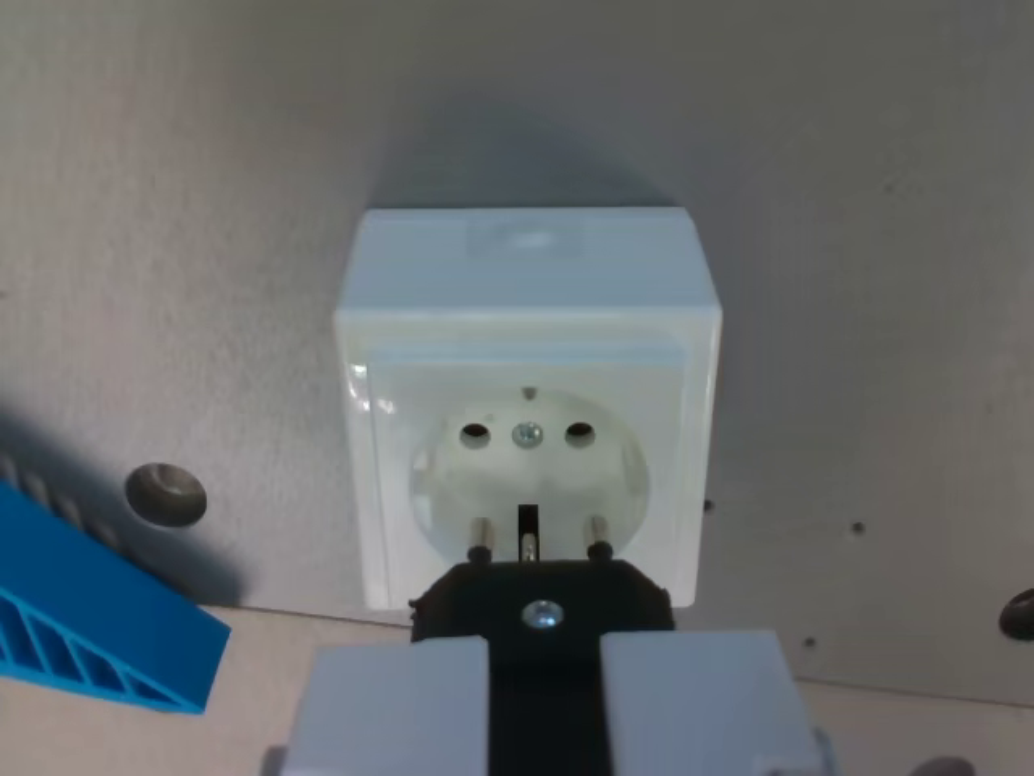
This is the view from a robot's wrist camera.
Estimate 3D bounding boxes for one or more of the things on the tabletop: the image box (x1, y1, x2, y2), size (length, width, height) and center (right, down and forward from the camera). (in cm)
1. white power socket: [336, 207, 721, 609]; [6.0, 5.8, 5.1]; [0.2, 0.1, 18.3] cm

